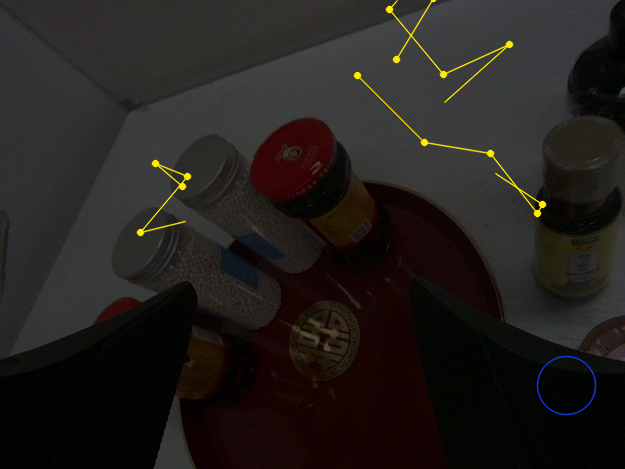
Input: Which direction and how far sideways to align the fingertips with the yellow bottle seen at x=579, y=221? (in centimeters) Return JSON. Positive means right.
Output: {"right_cm": 13.3}
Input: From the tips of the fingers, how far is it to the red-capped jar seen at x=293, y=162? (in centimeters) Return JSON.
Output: {"result_cm": 13.0}
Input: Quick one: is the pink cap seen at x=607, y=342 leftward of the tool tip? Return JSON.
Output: {"result": false}
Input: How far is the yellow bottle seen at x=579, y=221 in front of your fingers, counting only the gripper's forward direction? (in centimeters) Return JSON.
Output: {"result_cm": 4.2}
